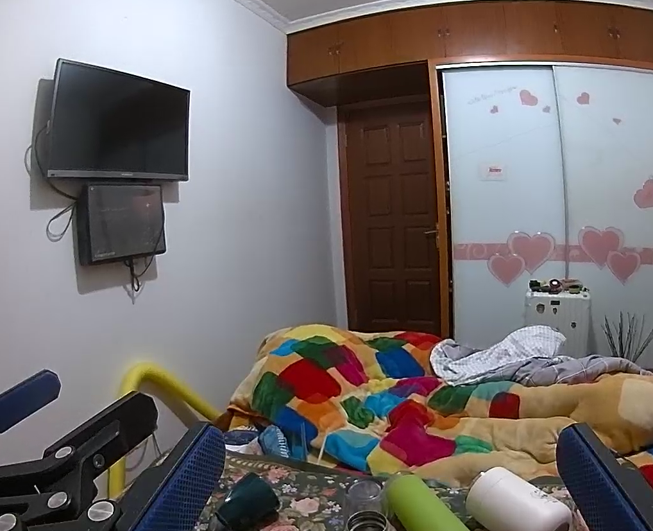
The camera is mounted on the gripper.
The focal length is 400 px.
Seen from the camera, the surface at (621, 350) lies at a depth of 73.8 in.
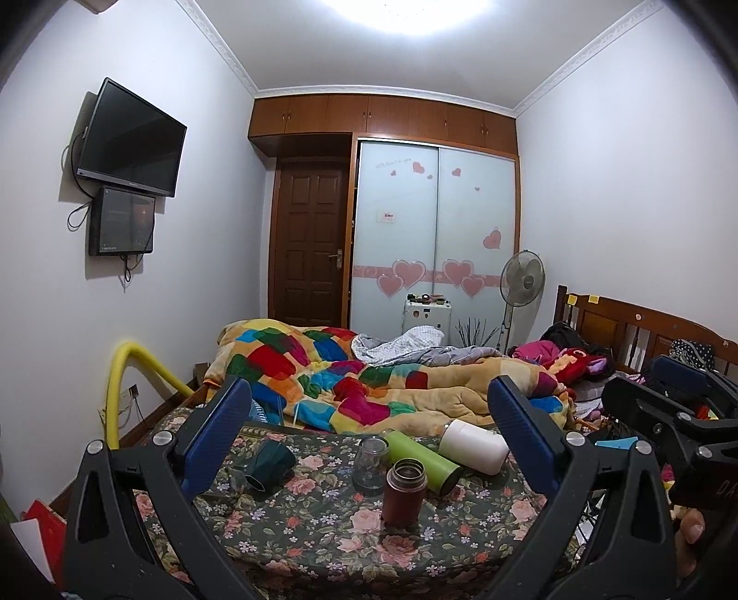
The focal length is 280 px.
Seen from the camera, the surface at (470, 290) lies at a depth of 96.9 in.
